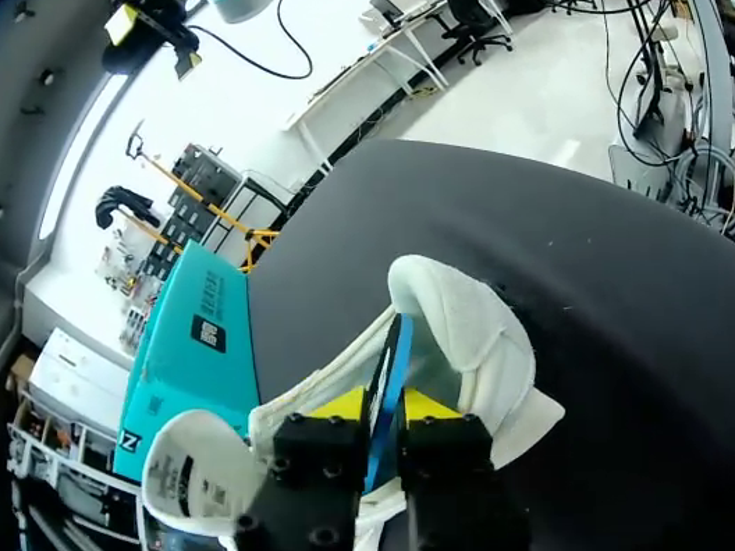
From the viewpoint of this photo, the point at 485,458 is 7 cm away.
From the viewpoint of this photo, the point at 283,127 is 246 cm away.
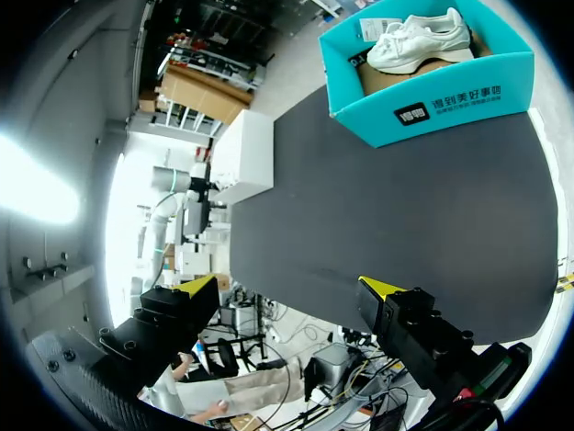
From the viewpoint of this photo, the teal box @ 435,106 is 20 cm away.
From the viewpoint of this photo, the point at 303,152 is 58 cm away.
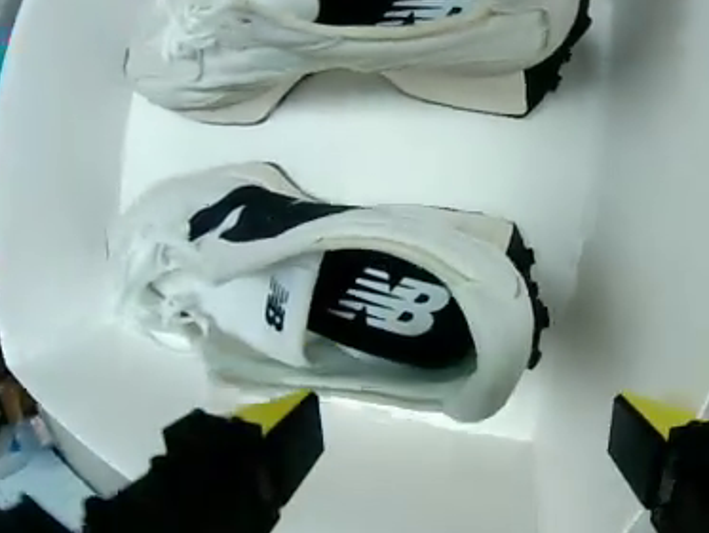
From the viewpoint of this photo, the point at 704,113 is 8 cm away.
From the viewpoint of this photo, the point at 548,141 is 19 cm away.
